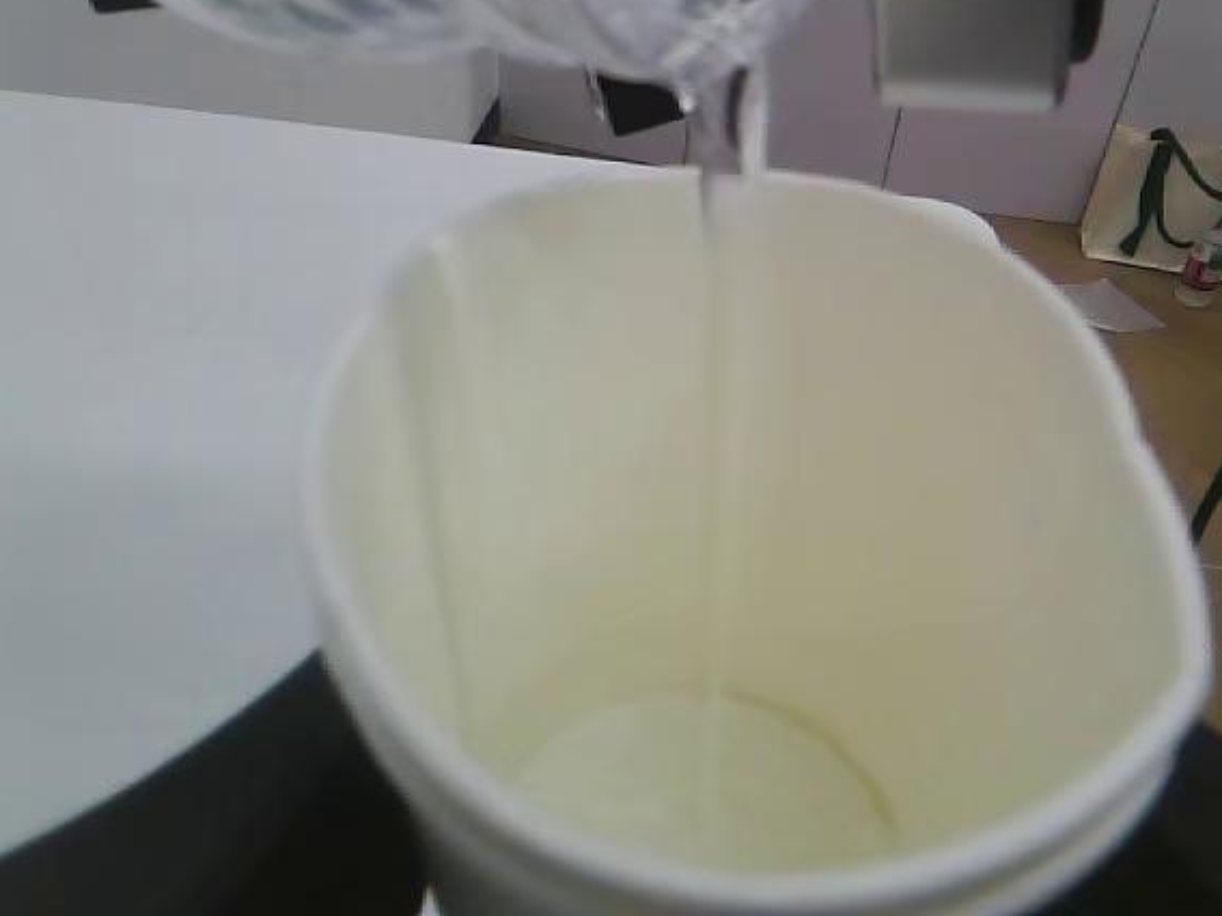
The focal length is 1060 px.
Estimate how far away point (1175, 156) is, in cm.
195.0
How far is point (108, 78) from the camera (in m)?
0.75
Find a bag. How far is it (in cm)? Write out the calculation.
Location: (1156, 195)
Endpoints: (1177, 271), (1200, 144)
Size in the image = √((1200 − 1177)² + (271 − 144)²) = 129 px
True size ≈ 23.6 cm
Distance from the camera = focal length × true size ÷ size in the image = 1060 × 23.6 ÷ 129 = 193.9 cm
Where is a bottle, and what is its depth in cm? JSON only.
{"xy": [1210, 253], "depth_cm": 193.1}
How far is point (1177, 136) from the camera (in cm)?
198.7
